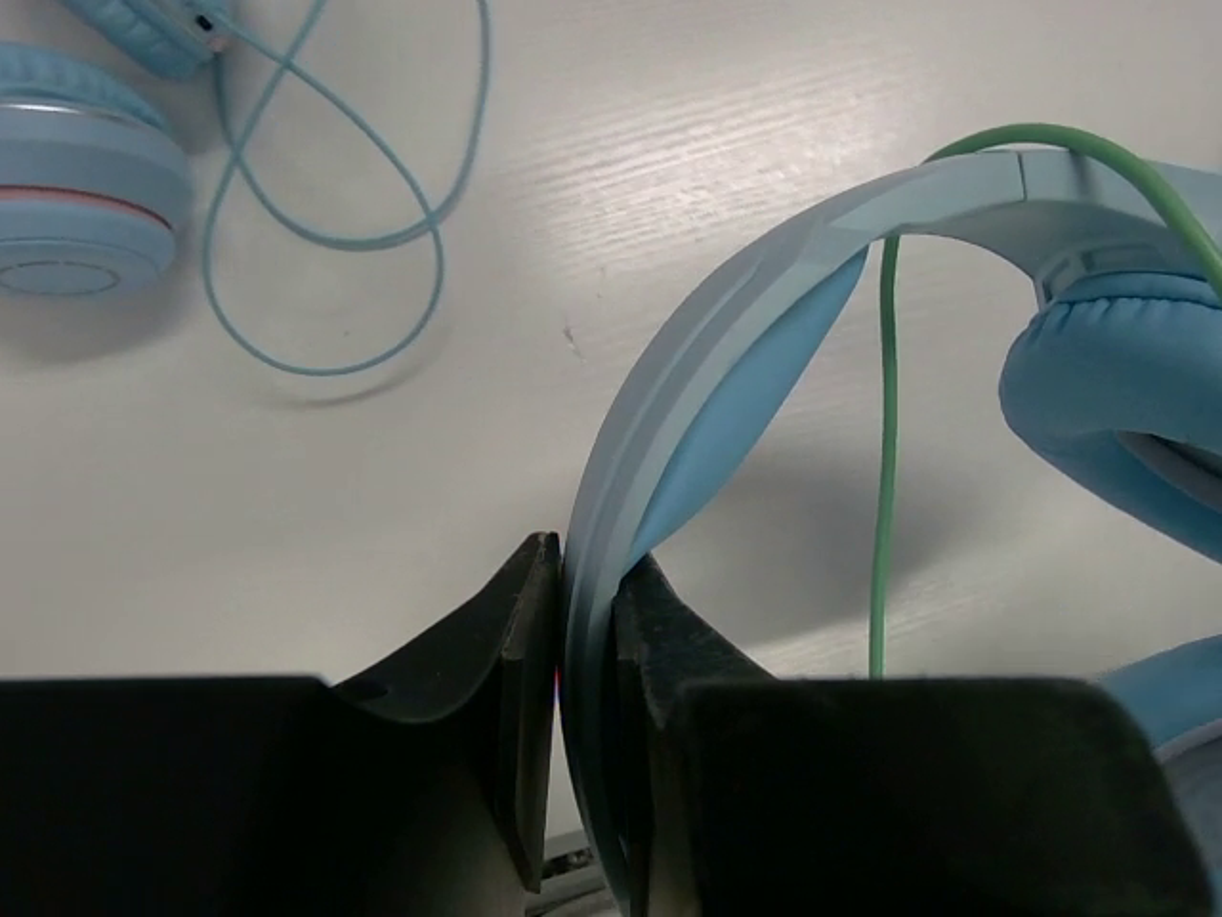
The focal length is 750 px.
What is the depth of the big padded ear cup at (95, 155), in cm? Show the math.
Physical size ~ 6.8 cm
Opposite edges: (95, 69), (95, 293)
Size in pixels = 293 - 69 = 224 px
Depth = focal length * physical size / size in pixels = 750 * 6.8 / 224 = 22.8 cm
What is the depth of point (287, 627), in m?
0.28
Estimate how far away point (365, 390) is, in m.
0.28
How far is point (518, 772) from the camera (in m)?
0.08
